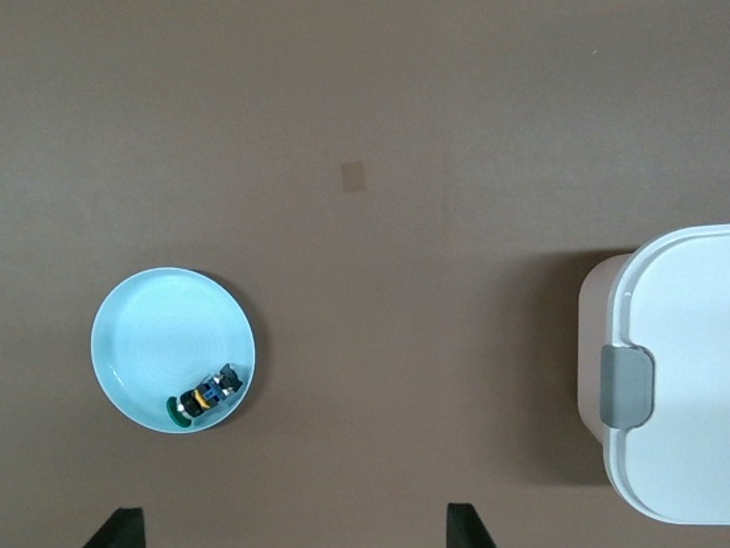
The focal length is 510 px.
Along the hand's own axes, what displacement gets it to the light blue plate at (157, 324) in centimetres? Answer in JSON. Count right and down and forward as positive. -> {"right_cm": -18.4, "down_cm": -2.5, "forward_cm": 40.7}
